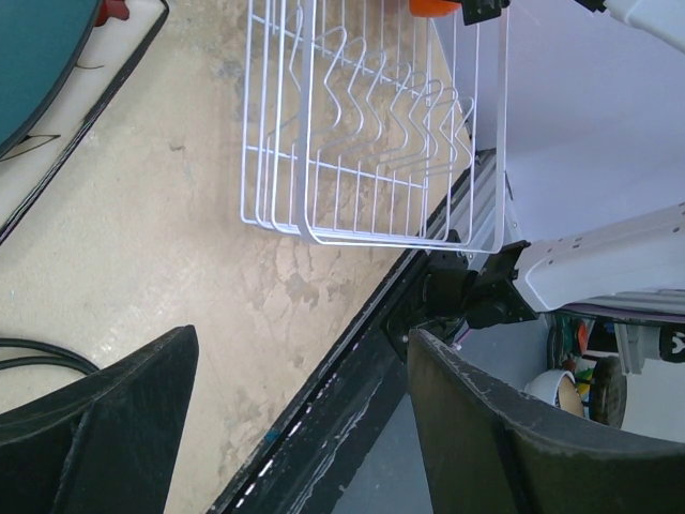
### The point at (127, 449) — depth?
Approximately 92mm

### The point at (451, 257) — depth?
Approximately 653mm

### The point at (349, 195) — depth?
Approximately 504mm

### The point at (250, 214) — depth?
Approximately 415mm

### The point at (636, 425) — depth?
Approximately 2131mm

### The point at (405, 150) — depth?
Approximately 580mm

